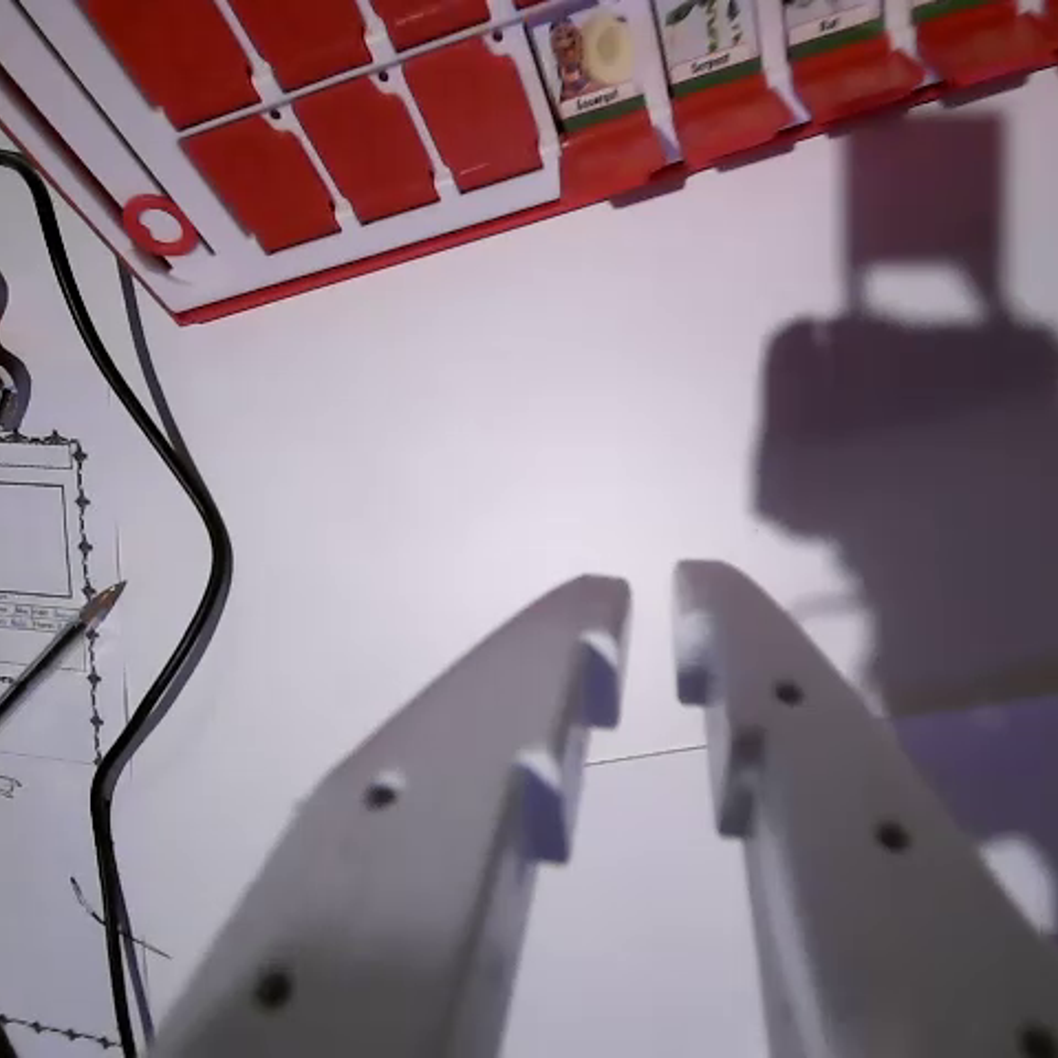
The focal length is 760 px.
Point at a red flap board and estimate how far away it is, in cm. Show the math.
Pixel: (428, 111)
Edges: (431, 132), (526, 91)
Size in pixels = √((526 − 431)² + (132 − 91)²) = 103 px
Real size ≈ 2.7 cm
Depth = focal length × real size ÷ size in pixels = 760 × 2.7 ÷ 103 = 19.9 cm
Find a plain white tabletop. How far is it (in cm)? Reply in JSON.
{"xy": [538, 441], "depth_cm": 24.3}
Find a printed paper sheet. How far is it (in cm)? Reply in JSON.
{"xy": [9, 552], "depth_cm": 27.8}
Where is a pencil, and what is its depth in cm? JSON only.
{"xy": [20, 688], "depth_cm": 28.3}
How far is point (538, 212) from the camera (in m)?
0.228
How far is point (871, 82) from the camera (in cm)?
19.9
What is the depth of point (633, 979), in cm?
26.2
